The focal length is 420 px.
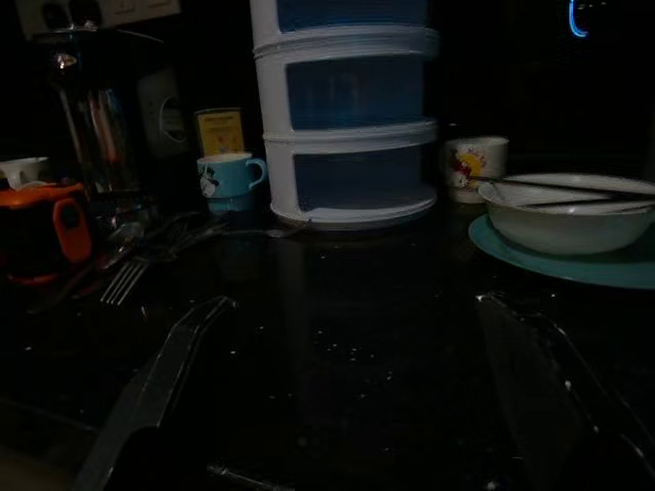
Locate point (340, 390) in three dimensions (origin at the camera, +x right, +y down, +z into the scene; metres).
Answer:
(0.005, 0.084, 0.242)

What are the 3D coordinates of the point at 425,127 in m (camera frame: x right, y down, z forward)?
(0.113, -0.141, 0.500)

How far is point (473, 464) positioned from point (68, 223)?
1.410 ft

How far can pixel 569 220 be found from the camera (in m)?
0.34

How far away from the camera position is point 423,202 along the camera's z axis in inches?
21.17

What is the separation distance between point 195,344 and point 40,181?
2.766 feet

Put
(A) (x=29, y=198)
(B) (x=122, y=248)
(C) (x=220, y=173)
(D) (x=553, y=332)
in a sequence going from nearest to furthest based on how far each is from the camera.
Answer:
1. (D) (x=553, y=332)
2. (A) (x=29, y=198)
3. (B) (x=122, y=248)
4. (C) (x=220, y=173)

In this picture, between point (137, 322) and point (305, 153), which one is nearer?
point (137, 322)

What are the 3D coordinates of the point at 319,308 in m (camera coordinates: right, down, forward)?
(-0.009, 0.051, 0.337)

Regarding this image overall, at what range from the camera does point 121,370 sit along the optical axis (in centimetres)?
27.5

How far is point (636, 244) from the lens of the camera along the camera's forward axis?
15.07 inches

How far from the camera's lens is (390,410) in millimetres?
223

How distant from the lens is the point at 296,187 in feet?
1.70

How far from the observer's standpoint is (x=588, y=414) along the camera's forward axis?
0.213ft

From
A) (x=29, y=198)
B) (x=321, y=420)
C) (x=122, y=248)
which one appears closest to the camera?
(x=321, y=420)

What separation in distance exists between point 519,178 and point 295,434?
1.246ft

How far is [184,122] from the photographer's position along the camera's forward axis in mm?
655

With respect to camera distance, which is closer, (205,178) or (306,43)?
(306,43)

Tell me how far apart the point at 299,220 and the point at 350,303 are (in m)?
0.20

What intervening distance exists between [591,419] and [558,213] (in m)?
0.31

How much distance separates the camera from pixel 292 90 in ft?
1.59

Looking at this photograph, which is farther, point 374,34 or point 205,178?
point 205,178

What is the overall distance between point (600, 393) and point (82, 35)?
2.115ft
